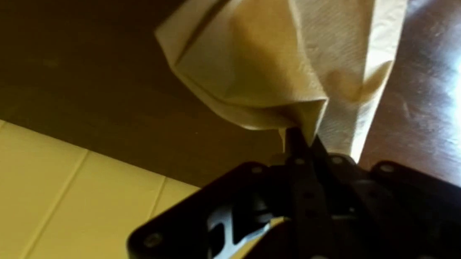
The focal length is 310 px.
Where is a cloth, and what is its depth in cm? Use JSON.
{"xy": [279, 39], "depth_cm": 13.5}
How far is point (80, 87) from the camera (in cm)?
21.7
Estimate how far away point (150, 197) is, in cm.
30.3
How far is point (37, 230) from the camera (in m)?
0.261
